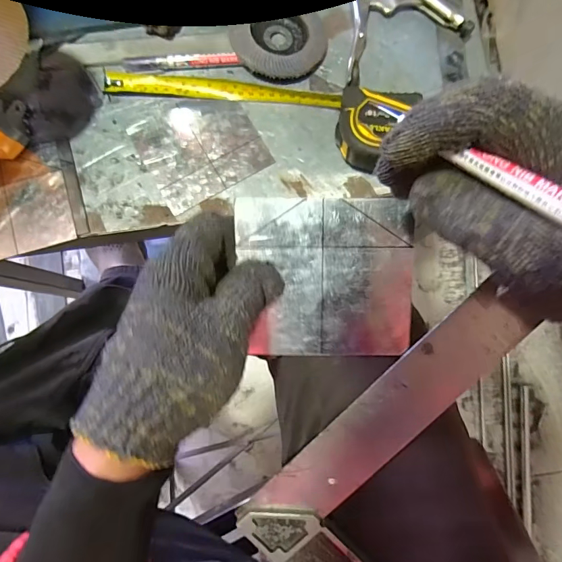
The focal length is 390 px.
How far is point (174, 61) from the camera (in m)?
0.38
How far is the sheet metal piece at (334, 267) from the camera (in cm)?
24.6
